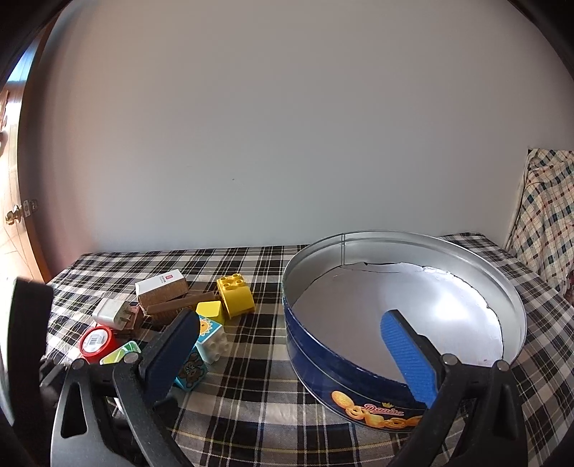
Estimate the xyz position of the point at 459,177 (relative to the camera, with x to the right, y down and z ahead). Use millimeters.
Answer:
(400, -163, 386)

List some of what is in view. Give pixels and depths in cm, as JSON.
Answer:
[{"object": "tin", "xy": [358, 377], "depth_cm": 10.1}]

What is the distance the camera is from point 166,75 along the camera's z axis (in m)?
0.303

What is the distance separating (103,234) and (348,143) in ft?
2.094

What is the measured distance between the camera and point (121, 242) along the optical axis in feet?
1.472

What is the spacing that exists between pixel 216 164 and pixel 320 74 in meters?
0.268

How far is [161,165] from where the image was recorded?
0.386m

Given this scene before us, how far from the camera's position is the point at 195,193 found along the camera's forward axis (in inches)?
16.18

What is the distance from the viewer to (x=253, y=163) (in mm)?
391

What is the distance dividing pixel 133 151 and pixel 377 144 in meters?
0.520

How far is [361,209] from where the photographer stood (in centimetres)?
42.3

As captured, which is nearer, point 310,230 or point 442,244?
point 442,244

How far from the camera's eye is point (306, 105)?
0.345 metres

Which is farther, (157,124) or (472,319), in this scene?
(157,124)

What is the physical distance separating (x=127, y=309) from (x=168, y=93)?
1.354 feet

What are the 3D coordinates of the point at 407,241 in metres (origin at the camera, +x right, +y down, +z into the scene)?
(0.184, -0.009, 0.310)

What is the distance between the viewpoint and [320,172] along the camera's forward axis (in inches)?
15.59

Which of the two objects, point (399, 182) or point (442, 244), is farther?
point (399, 182)
